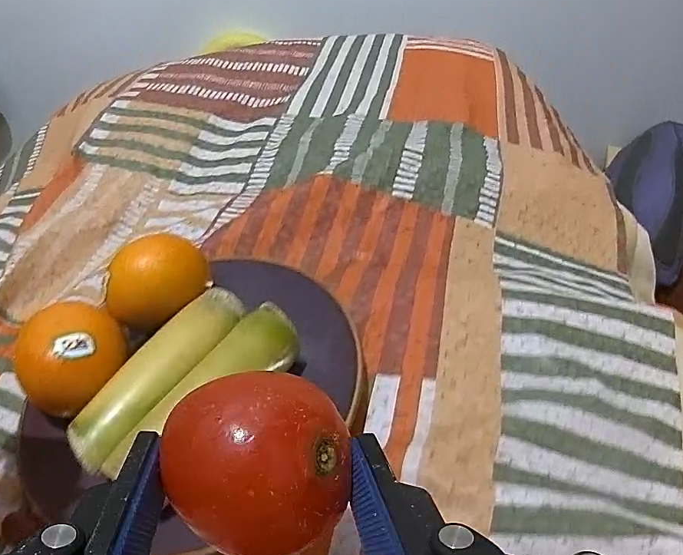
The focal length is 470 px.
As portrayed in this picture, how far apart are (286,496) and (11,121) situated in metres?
1.74

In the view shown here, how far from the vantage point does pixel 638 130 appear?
47.81 inches

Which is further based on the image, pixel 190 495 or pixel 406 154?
pixel 406 154

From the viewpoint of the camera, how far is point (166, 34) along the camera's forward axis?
1.14 metres

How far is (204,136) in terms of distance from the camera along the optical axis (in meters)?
0.46

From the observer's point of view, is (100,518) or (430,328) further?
(430,328)

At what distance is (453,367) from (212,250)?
0.18 metres

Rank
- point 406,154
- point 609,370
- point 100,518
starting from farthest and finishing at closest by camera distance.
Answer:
point 406,154, point 609,370, point 100,518

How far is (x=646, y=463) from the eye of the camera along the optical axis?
198 mm

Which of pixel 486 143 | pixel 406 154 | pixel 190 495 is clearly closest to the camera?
pixel 190 495

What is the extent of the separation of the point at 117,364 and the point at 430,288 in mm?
183

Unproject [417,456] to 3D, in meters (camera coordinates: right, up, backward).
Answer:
(0.034, -0.074, -0.190)

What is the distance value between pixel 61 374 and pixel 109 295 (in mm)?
53

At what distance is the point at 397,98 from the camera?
0.48 meters

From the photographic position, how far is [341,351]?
0.23 meters

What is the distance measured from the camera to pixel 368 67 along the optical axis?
1.737ft

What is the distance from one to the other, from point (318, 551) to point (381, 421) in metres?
0.07

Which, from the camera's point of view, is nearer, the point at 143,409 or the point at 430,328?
the point at 143,409

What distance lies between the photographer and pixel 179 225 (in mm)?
359

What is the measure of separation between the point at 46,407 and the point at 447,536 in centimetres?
22.1

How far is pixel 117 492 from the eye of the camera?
79 millimetres

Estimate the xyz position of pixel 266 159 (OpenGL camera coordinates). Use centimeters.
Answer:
(-6.5, 10.8, -41.9)

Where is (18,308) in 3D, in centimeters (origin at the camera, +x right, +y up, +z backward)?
(-24.7, -1.9, -30.6)
